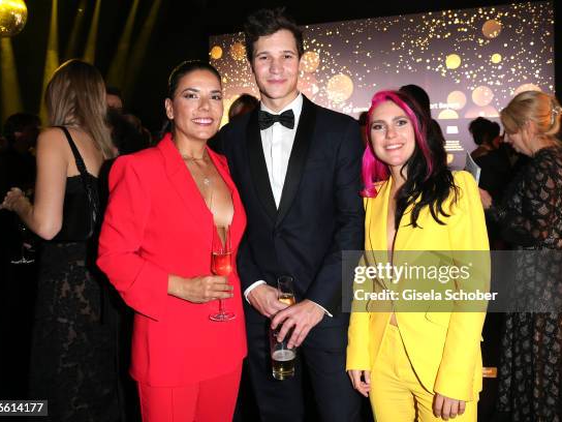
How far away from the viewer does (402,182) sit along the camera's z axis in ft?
6.58

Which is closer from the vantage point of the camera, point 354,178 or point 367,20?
point 354,178

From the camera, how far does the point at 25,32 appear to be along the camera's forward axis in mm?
6697

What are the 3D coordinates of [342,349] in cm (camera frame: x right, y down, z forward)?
(26, 58, 210)

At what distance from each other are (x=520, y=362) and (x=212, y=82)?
259 cm

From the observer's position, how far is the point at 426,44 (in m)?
7.43

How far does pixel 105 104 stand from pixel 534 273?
8.90ft

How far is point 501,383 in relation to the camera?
330 centimetres

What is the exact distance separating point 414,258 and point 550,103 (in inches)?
76.2

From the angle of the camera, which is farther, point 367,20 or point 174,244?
point 367,20

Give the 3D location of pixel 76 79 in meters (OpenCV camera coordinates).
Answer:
(-1.03, -0.66, 2.51)

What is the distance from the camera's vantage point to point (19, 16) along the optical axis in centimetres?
500

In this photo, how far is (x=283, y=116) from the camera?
2143mm

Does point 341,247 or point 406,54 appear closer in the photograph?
point 341,247

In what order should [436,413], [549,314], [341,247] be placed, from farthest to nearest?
1. [549,314]
2. [341,247]
3. [436,413]

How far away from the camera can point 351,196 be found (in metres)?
2.10

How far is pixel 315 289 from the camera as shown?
204 cm

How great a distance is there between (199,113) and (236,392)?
1.13 meters

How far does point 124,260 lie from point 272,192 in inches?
26.5

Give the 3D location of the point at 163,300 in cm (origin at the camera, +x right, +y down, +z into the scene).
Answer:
(-42, 32, 178)

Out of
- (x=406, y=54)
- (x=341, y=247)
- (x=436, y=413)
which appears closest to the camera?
(x=436, y=413)

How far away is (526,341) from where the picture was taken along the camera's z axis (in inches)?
123

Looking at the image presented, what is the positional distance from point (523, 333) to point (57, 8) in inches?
286
